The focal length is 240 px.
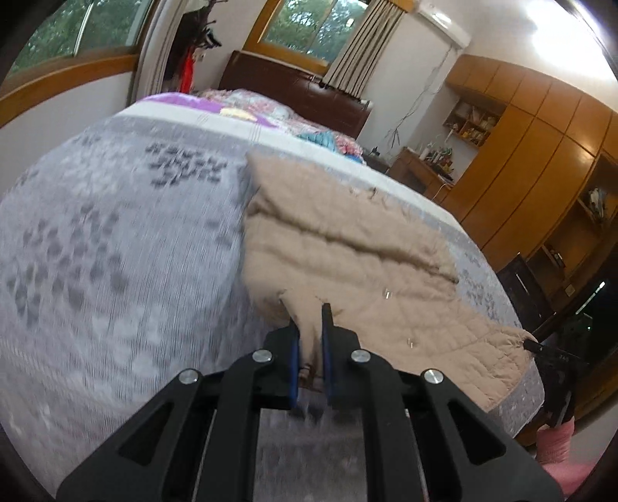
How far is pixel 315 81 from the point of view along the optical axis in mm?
2181

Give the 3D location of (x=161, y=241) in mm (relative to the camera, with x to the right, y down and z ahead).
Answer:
(-194, -15, 261)

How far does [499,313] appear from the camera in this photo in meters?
0.547

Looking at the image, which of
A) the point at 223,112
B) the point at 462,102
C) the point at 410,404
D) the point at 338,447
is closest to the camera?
the point at 410,404

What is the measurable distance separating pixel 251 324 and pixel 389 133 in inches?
125.11

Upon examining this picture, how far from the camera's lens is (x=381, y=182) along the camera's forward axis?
0.819m

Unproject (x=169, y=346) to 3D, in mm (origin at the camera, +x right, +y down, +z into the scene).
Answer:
(-139, 91, 187)

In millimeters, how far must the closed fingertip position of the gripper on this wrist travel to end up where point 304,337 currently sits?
23

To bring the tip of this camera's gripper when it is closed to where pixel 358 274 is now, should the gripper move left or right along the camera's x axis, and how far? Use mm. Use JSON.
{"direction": "right", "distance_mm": 67}

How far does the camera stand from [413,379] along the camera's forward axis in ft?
0.234

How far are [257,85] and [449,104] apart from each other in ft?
8.327

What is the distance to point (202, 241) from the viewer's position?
295mm

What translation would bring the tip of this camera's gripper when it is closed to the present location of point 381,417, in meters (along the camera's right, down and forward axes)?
(0.020, 0.011, -0.079)

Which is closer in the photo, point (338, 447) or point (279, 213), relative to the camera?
point (338, 447)

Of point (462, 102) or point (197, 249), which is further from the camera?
point (462, 102)

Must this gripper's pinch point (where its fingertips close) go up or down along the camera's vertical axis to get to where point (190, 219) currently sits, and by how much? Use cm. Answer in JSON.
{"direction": "up", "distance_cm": 8.4}

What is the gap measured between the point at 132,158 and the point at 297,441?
527 mm

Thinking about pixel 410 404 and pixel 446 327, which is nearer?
pixel 410 404

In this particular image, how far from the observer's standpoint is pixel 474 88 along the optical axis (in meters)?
1.720

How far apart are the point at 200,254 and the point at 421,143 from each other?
3.339 metres

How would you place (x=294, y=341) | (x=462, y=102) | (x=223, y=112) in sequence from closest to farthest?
1. (x=294, y=341)
2. (x=223, y=112)
3. (x=462, y=102)

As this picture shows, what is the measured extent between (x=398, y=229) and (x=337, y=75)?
2.572 m

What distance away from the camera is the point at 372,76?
7.166 feet

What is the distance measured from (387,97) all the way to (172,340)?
319.4 cm

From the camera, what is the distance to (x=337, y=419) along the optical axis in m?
0.205

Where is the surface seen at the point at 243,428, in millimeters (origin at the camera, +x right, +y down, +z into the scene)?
(-18, 47, 49)

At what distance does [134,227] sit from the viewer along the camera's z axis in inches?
9.87
